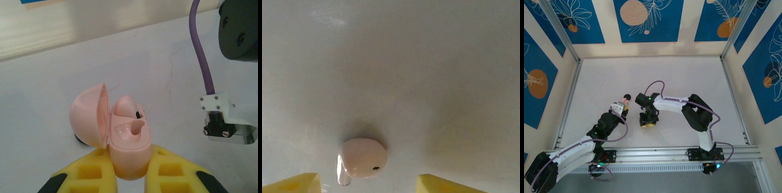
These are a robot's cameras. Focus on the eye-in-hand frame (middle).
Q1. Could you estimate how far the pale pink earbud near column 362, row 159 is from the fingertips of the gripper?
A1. 0.4 inches

